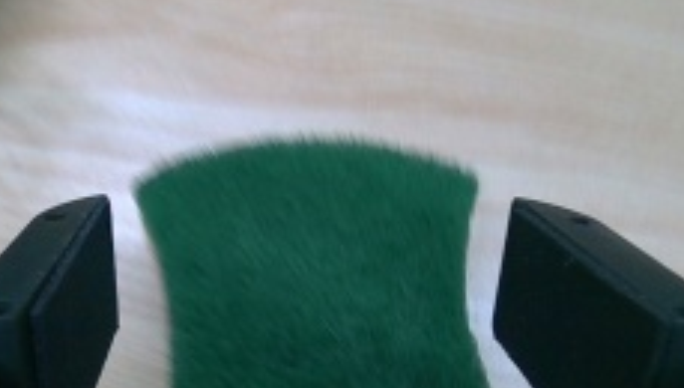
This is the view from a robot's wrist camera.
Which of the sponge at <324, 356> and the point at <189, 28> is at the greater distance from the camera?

That would be the point at <189, 28>.

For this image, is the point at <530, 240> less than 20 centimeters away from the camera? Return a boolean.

true

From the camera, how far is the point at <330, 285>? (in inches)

That's 5.1 inches.

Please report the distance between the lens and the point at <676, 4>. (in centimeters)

22.1 centimeters, roughly.

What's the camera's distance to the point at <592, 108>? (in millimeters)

The camera is 197 millimeters from the point at <592, 108>.

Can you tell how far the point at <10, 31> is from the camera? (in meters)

Roughly 0.188 meters from the viewpoint.

